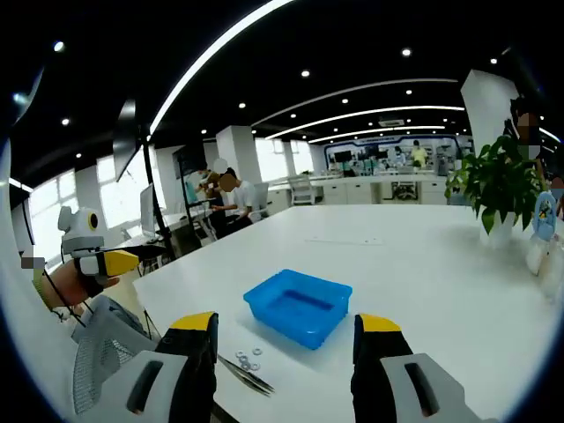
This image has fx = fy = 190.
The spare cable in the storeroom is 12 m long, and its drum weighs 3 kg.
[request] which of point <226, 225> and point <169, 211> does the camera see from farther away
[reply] point <169, 211>
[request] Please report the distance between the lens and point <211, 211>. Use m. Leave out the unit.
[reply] 2.21
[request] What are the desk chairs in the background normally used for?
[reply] Sitting on
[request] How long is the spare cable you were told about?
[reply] The spare cable is 12 m long.
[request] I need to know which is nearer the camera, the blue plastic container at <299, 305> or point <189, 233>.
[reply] blue plastic container at <299, 305>
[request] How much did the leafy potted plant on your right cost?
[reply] I can't tell what the plant cost from a photo.
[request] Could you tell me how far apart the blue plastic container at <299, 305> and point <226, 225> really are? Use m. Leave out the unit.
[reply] 2.02
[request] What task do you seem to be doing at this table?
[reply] I seem to be getting ready to pick up the small metal rings and put them in the tray.
